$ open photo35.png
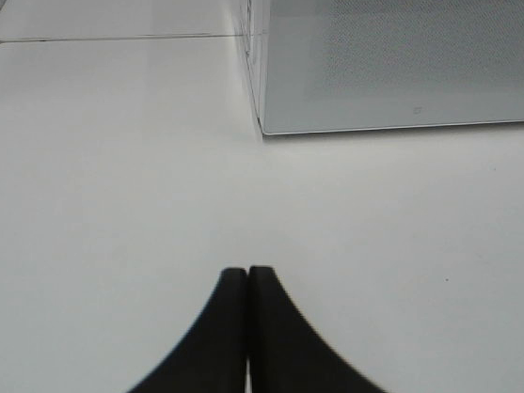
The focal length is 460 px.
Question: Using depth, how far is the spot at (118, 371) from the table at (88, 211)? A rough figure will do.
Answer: About 12 cm

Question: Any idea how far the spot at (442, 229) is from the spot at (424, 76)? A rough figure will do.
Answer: About 11 cm

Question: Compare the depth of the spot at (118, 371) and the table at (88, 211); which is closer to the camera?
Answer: The spot at (118, 371)

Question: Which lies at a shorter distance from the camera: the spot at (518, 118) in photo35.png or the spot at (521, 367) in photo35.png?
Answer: The spot at (521, 367) in photo35.png

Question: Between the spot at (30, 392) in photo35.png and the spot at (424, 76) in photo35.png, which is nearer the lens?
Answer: The spot at (30, 392) in photo35.png

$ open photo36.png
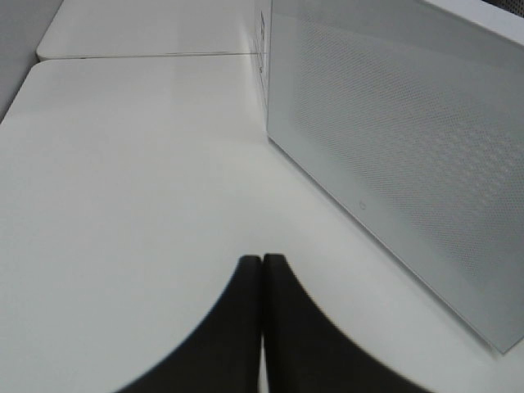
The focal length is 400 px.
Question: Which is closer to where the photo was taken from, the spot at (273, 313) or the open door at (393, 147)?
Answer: The spot at (273, 313)

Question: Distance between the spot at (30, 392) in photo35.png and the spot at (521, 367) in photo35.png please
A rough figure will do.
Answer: About 26 cm

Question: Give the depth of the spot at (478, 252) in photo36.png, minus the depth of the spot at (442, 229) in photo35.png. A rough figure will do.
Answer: -10 cm

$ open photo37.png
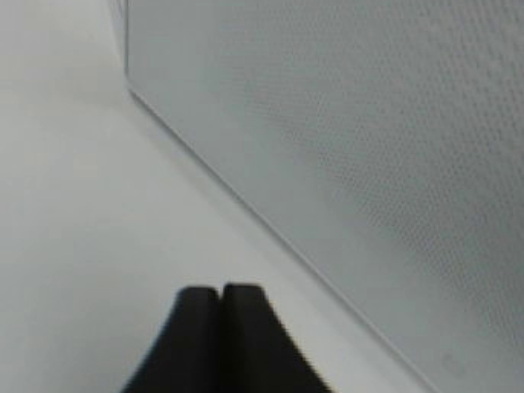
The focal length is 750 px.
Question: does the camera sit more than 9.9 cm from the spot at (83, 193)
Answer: Yes

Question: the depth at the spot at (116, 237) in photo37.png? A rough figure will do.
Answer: About 23 cm

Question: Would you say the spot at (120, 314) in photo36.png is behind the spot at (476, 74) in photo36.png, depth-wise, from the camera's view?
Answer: Yes

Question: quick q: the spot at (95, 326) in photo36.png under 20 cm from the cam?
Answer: No

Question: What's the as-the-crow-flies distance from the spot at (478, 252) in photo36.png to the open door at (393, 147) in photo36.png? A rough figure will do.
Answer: About 7 cm

